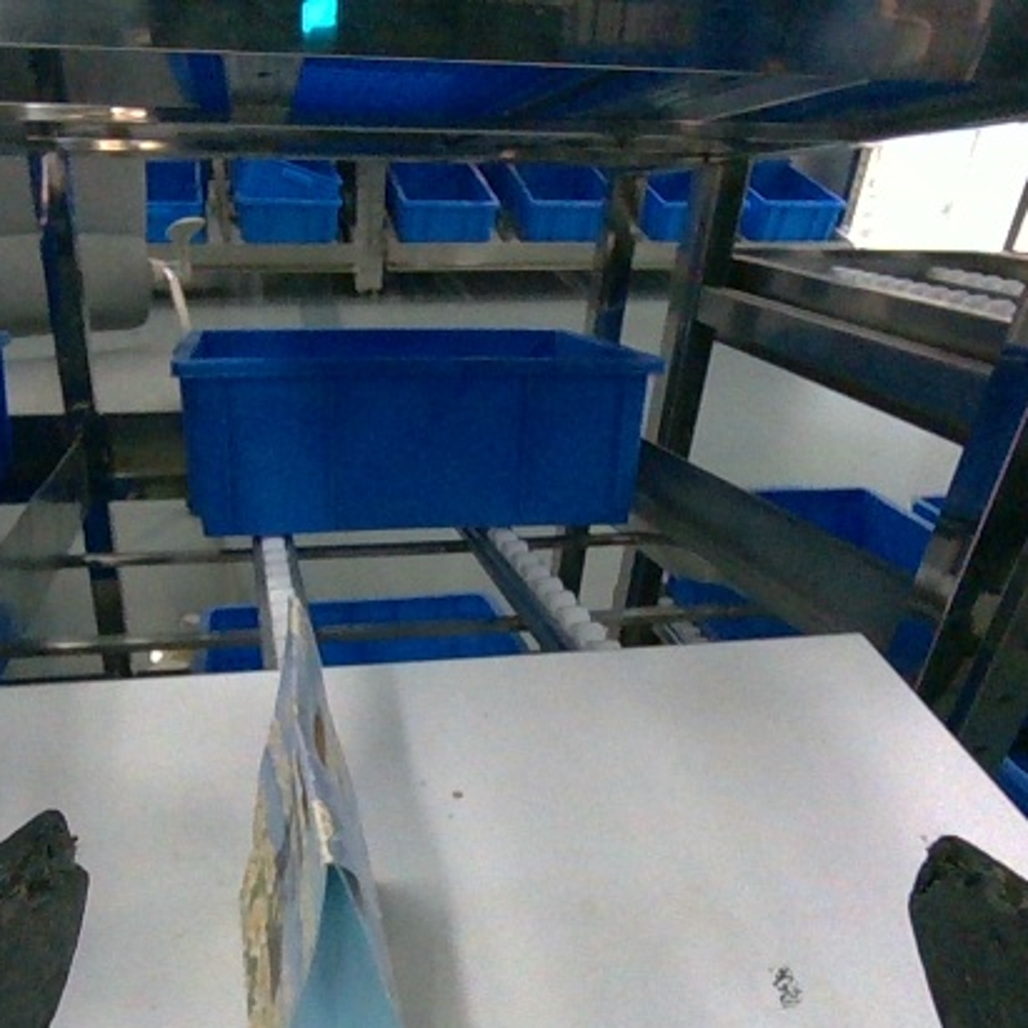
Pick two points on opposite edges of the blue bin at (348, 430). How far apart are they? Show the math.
True size ≈ 44.1 cm
Opposite edges: (187, 433), (639, 427)
Apparent size = √((639 − 187)² + (433 − 427)²) = 452 px
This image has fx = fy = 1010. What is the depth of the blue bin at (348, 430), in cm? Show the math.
Depth = focal length × true size ÷ apparent size = 1010 × 44.1 ÷ 452 = 98.5 cm
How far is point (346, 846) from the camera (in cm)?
27.8
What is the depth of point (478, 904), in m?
0.439
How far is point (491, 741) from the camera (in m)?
0.529
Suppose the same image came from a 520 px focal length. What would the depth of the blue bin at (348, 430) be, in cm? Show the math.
Depth = focal length × true size ÷ apparent size = 520 × 44.1 ÷ 452 = 50.7 cm
